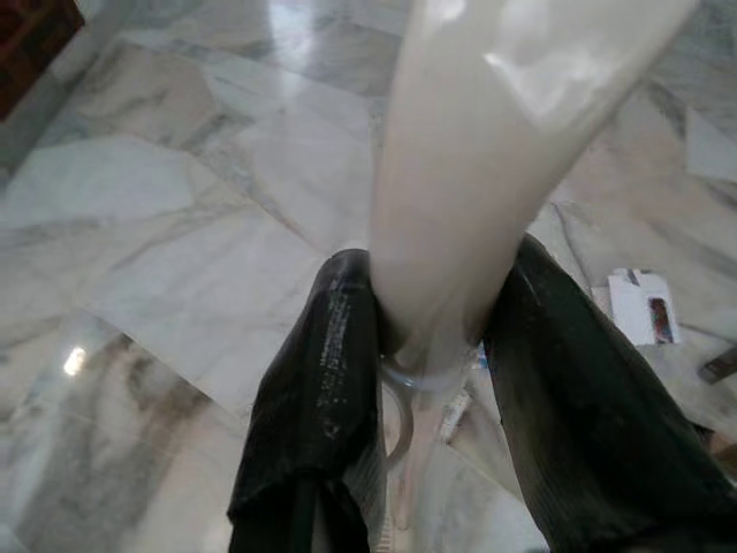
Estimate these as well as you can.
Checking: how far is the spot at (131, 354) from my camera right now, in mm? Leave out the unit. 876
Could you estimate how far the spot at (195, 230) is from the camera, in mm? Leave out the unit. 1021
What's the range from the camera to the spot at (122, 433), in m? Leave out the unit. 0.806
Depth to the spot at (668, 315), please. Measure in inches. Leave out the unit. 35.3
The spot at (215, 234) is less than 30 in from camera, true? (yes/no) no
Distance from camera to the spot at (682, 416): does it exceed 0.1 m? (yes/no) no
